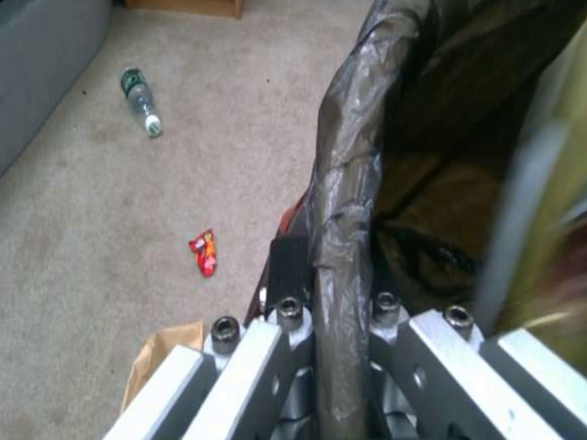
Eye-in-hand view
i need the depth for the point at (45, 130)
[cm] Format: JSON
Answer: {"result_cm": 76.3}
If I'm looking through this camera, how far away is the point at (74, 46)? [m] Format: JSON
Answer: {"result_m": 0.879}
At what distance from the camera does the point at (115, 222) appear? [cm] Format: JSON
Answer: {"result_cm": 63.6}
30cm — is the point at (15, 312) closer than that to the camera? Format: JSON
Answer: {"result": false}
